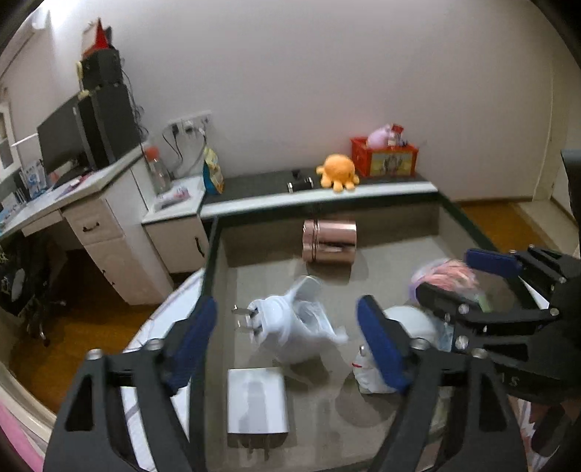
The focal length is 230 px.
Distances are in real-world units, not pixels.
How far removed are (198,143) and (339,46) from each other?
0.900m

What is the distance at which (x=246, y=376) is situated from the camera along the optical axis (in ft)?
0.432

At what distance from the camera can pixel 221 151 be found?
1119 mm

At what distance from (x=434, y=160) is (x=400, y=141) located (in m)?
0.439

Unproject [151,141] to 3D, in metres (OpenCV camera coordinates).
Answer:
(-0.753, -0.519, 0.993)

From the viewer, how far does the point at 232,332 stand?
0.178 metres

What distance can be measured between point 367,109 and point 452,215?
1088 millimetres

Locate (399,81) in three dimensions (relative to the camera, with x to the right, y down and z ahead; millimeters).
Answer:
(617, -869, 951)

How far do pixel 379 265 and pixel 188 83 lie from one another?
3.853 ft

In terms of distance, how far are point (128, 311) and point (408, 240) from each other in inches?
53.92

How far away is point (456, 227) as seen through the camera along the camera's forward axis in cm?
21.9

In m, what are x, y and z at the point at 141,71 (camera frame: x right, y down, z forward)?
(-0.762, -0.857, 0.745)

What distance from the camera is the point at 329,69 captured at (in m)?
0.909

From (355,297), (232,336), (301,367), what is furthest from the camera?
(355,297)

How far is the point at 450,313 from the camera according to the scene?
105mm

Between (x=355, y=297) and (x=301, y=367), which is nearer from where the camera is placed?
(x=301, y=367)

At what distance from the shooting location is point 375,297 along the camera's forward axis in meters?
0.201

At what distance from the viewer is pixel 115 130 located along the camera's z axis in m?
0.721

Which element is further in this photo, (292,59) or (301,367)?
(292,59)

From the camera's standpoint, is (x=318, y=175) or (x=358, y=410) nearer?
(x=358, y=410)

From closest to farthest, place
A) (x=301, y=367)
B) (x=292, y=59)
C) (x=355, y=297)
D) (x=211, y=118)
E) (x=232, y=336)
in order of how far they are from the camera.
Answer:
(x=301, y=367), (x=232, y=336), (x=355, y=297), (x=292, y=59), (x=211, y=118)

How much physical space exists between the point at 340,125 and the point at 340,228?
1.092m

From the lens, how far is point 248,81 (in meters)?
0.911
